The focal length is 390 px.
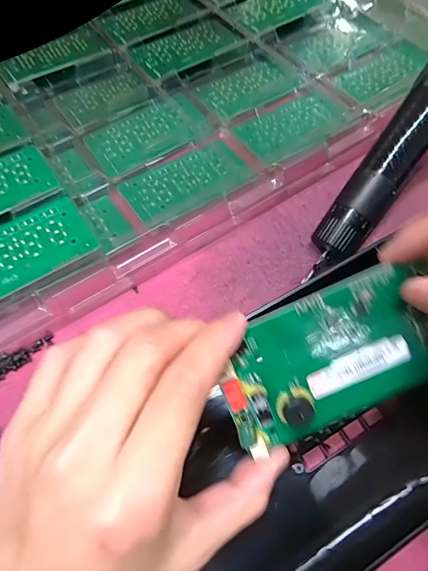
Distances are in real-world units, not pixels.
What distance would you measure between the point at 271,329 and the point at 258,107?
0.270m

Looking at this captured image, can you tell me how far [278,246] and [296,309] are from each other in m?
0.145

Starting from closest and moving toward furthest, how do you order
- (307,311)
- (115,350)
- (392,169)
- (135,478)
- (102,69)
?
(135,478) < (115,350) < (307,311) < (392,169) < (102,69)

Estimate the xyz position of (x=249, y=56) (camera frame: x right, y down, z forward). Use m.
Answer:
(0.036, -0.233, 0.400)

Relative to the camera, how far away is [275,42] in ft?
1.335

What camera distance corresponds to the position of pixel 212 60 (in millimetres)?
387

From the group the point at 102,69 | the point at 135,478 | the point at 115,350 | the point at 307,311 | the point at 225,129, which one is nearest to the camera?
the point at 135,478

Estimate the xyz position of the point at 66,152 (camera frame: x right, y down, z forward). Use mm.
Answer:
(-132, -119, 352)

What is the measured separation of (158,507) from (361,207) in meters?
0.239

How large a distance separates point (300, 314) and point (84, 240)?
18.1 cm

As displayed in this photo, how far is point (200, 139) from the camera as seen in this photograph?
1.152 feet

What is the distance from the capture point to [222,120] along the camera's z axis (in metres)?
0.360

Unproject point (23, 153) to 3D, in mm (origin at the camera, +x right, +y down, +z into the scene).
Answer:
(-160, -111, 330)

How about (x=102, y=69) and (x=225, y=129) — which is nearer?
(x=225, y=129)

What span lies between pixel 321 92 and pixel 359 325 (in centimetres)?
28.0

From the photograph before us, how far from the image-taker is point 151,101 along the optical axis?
37.6cm

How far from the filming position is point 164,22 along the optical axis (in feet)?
1.376

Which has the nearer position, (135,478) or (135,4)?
(135,478)

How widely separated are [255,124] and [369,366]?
0.260m

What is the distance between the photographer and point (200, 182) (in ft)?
1.086

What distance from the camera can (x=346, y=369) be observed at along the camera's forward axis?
7.14 inches

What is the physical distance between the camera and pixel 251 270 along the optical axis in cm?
30.2

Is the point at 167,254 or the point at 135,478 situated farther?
the point at 167,254
